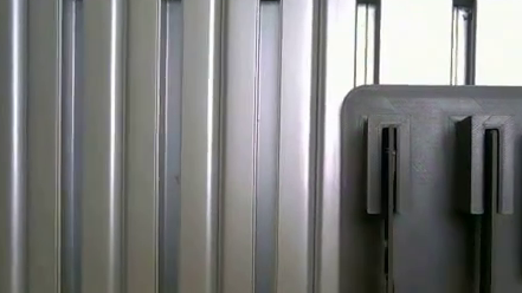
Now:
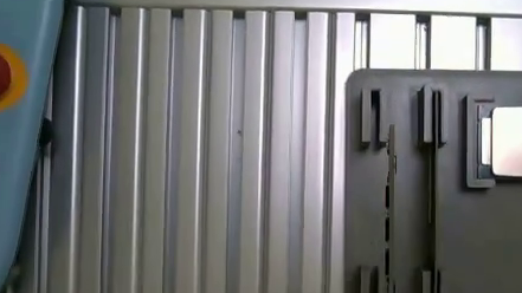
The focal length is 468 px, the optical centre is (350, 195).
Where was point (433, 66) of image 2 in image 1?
[481, 78]
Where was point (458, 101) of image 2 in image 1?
[520, 135]
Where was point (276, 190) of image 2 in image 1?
[233, 273]
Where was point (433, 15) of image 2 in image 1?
out of view
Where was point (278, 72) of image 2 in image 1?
[235, 87]
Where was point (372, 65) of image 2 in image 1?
[383, 73]
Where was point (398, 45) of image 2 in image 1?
[425, 42]
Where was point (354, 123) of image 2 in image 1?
[355, 170]
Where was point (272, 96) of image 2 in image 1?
[226, 125]
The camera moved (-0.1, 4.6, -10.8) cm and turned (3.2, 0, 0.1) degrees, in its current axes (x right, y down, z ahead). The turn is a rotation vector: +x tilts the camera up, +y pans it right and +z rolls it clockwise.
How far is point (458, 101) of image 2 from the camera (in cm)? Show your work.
Match in image 1: (520, 135)
Lens distortion: small
Without the rotation = (520, 135) rotated by (-3.2, 0, -0.1) degrees = (519, 161)
Disparity in x = 519 - 458 = 61 px
Pixels from centre = 519 - 350 = 169 px
Depth = (focal length × move right - pixels from centre × move ahead) / disparity = (468 × (-0.1) - 169 × (-10.8)) / 61 = (-46.8 - (-1825.2)) / 61 = 1778.4 / 61 = 29.2 cm
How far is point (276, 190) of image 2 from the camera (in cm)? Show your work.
Match in image 1: (233, 273)
Lens distortion: small
Without the rotation = (233, 273) rotated by (-3.2, 0, -0.1) degrees = (232, 300)
Disparity in y = 300 - 190 = 110 px
Pixels from centre = 300 - 195 = 105 px
Depth = (focal length × move down - pixels from centre × move ahead) / disparity = (468 × 4.6 - 105 × (-10.8)) / 110 = (2152.8 - (-1134)) / 110 = 3286.8 / 110 = 29.9 cm
